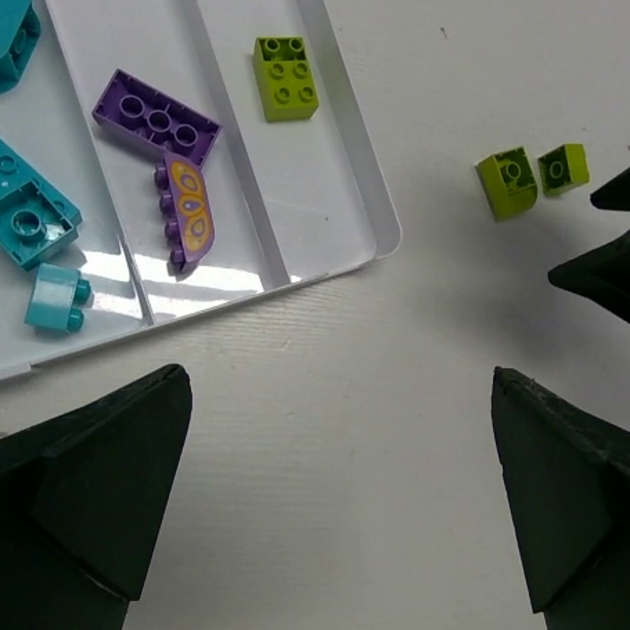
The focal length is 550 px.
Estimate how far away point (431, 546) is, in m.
0.376
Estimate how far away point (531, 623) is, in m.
0.400
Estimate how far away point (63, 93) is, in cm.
31.1
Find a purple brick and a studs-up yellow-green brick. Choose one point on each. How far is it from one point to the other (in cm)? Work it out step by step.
Purple brick: pixel (148, 119), depth ≈ 30.9 cm
Studs-up yellow-green brick: pixel (283, 74), depth ≈ 34.3 cm
Offset across the image ≈ 8.3 cm
Depth offset = 34.3 − 30.9 = 3.4 cm
Straight-line distance = √(offset across the image² + depth offset²) = √(8.3² + 3.4²) = 9.0 cm
